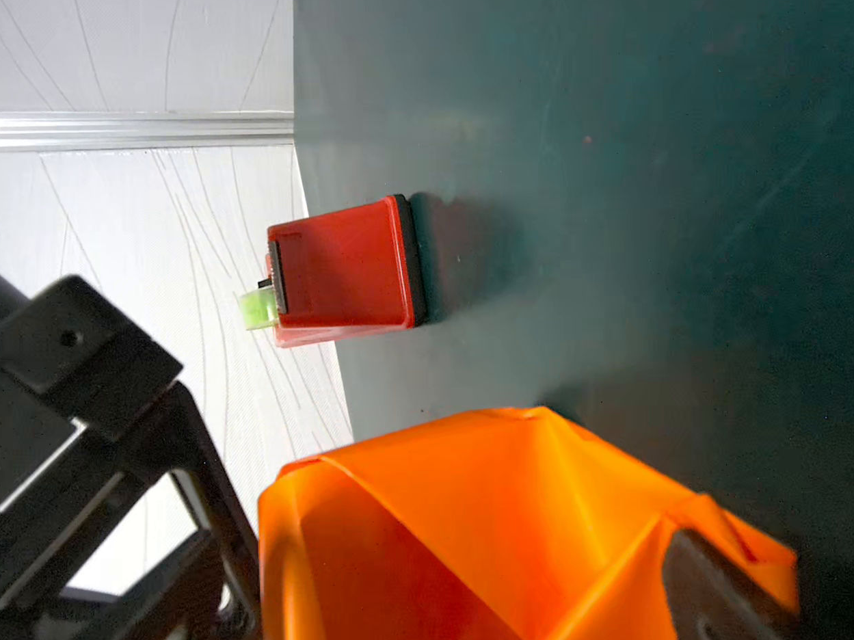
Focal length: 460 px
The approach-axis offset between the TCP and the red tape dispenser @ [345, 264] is 0.13 m.
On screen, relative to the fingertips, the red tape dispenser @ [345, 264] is higher.
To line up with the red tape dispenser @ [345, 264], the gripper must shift left.
